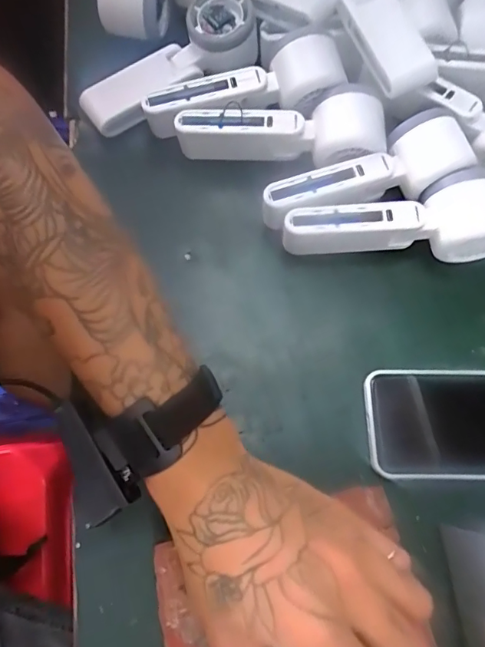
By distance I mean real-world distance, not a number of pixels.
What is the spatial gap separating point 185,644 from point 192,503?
0.089m

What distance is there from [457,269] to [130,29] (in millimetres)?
361

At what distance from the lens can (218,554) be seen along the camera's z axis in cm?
24.0

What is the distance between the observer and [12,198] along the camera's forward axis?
0.224 metres

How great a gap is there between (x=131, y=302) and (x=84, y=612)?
0.686 ft

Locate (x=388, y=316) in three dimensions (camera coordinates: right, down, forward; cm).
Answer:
(11.3, -0.6, 37.3)

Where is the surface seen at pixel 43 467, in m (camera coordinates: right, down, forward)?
(-0.247, 0.178, 0.599)

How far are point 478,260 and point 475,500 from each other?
18.0 cm

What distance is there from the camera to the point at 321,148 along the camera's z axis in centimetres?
36.8

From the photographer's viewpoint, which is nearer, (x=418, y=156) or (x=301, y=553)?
(x=301, y=553)

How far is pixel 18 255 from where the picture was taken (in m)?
0.232

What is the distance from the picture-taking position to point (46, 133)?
9.60 inches

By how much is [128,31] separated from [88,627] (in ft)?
1.559

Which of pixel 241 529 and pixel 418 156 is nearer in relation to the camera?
pixel 241 529

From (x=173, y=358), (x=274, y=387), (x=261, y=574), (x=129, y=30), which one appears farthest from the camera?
(x=129, y=30)

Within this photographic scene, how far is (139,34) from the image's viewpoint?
430mm

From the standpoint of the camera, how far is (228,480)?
0.845 feet

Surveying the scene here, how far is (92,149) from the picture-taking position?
1.287 feet

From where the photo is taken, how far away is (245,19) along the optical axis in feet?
1.243

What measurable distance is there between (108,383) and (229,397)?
0.126 meters

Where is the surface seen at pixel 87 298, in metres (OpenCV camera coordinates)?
(-0.078, -0.013, 0.240)

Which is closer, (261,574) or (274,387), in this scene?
(261,574)

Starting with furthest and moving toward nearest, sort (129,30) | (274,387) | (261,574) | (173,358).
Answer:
(129,30) > (274,387) > (173,358) > (261,574)
